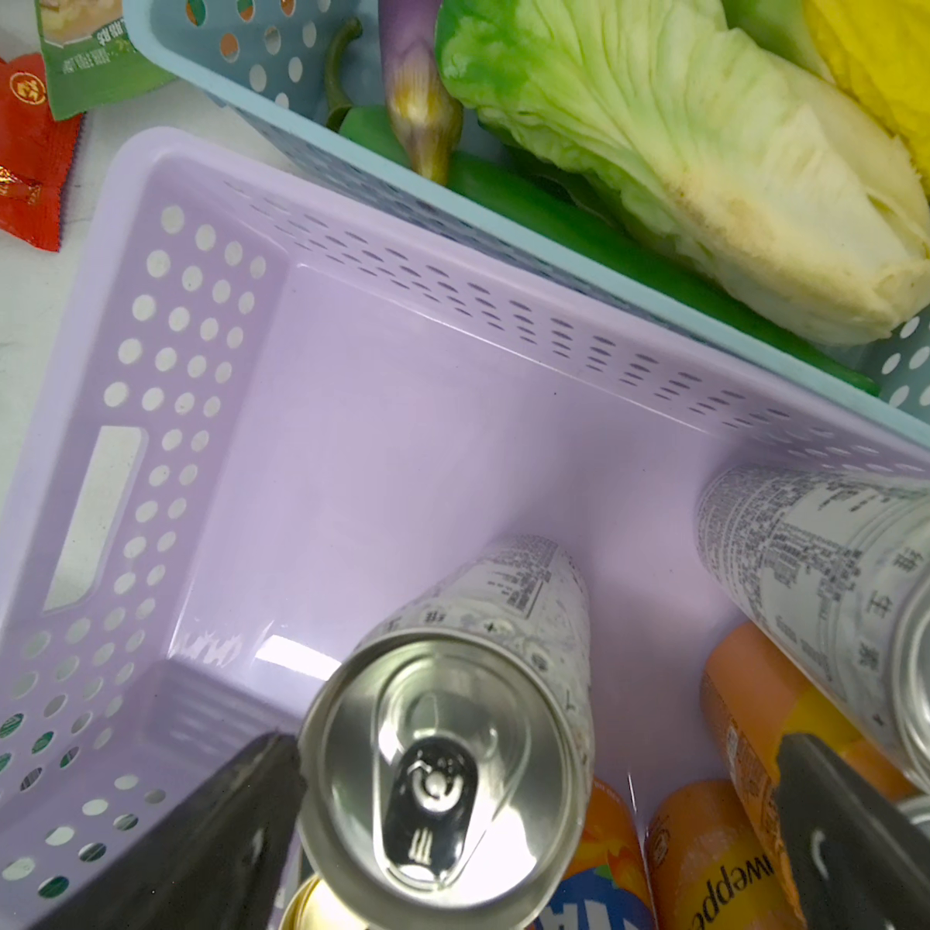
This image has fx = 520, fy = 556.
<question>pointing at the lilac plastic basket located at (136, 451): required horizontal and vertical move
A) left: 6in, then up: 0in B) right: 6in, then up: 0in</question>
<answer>A) left: 6in, then up: 0in</answer>
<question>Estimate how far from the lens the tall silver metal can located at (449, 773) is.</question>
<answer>4in.</answer>
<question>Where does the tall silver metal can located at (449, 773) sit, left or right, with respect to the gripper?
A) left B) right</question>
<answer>A) left</answer>
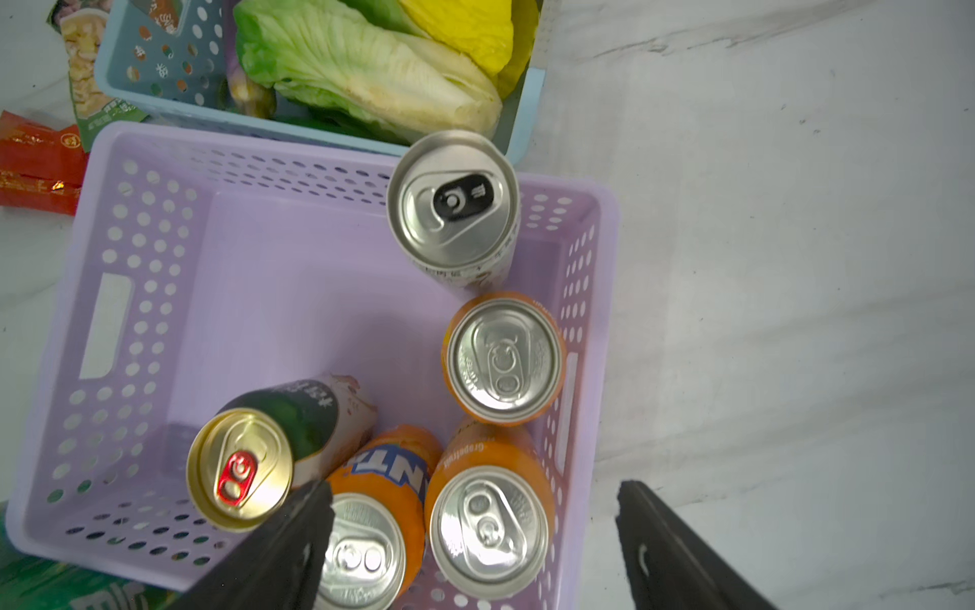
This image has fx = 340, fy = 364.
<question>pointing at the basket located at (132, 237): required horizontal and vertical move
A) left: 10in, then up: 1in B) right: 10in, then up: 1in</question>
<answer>A) left: 10in, then up: 1in</answer>
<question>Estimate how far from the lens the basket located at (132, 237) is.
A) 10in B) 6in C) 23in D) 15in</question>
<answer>A) 10in</answer>
